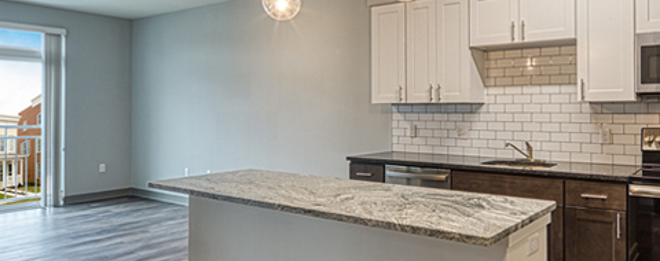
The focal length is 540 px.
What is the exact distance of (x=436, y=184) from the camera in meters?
3.64

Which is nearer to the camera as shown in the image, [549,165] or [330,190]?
[330,190]

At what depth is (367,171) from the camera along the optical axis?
4.07 meters

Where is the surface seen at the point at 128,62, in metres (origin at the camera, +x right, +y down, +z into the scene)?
(-2.70, -0.93, 7.79)

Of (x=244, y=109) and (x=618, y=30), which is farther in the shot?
(x=244, y=109)

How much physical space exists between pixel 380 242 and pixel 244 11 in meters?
4.55

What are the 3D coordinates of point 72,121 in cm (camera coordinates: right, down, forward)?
(-316, -12, 724)

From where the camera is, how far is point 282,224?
2564mm

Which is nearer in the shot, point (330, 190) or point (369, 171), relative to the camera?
point (330, 190)

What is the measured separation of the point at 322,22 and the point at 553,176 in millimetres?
2978

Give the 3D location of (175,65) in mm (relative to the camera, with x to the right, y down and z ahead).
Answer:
(-1923, -831, 7166)

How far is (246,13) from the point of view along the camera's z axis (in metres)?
6.20

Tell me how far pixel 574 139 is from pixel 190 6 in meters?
4.88

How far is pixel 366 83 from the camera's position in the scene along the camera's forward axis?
495 cm

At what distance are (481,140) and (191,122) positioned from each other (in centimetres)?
410

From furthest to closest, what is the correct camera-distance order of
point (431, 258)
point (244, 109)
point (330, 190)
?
point (244, 109)
point (330, 190)
point (431, 258)

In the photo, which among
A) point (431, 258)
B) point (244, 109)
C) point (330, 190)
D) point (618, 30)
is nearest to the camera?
point (431, 258)

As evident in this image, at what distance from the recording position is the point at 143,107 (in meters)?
7.67

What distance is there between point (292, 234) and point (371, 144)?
2466 millimetres

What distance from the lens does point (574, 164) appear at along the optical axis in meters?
3.38

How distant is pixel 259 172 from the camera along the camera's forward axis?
3248 mm

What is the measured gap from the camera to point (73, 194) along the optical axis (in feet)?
23.8

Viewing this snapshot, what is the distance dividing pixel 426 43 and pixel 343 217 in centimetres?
235
